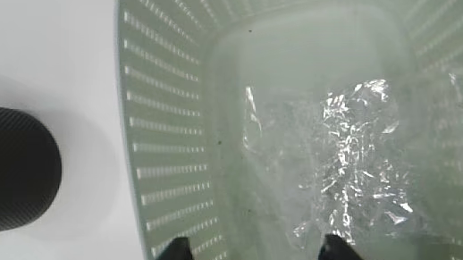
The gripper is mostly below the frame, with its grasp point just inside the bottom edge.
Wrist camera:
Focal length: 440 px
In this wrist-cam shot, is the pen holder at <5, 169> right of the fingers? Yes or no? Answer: No.
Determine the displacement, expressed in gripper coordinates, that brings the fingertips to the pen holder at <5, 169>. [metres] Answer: Left 0.127 m / down 0.028 m / forward 0.111 m.
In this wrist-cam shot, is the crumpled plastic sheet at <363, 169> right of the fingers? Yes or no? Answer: Yes.
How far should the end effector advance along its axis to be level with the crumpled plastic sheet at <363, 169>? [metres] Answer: 0.123 m.
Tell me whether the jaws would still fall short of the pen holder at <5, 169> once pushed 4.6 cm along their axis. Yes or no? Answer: Yes.
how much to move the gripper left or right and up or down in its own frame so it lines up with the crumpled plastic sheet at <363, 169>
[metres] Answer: Right 0.065 m / down 0.037 m.
